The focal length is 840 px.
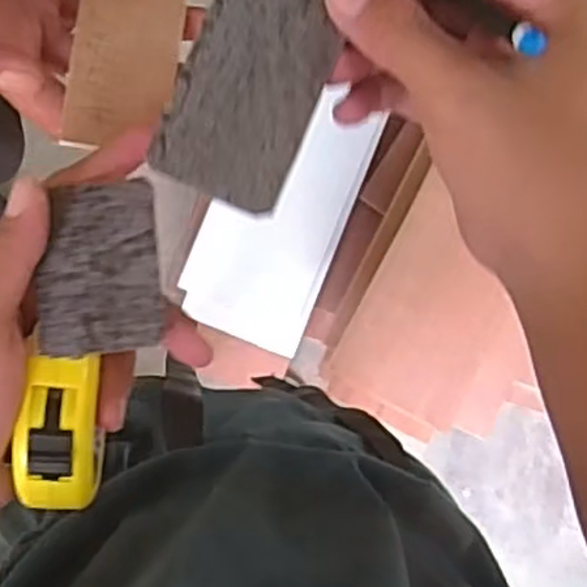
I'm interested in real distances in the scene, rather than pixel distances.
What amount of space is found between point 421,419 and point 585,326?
3.514 ft

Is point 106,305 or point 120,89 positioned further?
point 120,89

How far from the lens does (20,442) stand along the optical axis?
30.2 centimetres

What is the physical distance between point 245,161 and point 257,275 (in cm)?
108.1

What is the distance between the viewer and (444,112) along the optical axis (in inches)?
11.29

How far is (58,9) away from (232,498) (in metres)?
0.234

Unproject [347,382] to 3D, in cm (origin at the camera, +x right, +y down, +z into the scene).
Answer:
(8.4, 14.0, 130.3)

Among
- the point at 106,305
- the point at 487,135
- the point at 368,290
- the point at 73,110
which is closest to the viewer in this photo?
the point at 487,135

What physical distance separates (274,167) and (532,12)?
10.0 cm

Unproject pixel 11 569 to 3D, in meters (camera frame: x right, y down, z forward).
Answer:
(-0.136, 0.133, 0.388)

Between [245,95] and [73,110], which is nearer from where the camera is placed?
[245,95]

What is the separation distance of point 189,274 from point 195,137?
1086 millimetres

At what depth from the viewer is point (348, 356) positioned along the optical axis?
4.305 feet

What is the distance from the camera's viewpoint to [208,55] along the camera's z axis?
0.301 meters

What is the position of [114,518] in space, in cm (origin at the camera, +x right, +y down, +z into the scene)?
(-8.8, 11.1, 40.1)

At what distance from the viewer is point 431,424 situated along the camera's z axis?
134.9 cm

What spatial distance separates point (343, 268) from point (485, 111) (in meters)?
1.210

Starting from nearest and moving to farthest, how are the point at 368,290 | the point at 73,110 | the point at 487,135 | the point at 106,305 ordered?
the point at 487,135 < the point at 106,305 < the point at 73,110 < the point at 368,290

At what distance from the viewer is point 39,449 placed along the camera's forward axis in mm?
301

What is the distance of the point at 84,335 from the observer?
0.311 meters

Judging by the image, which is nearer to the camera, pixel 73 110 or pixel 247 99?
pixel 247 99

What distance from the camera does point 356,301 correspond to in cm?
132.8

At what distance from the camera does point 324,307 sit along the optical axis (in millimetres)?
1511
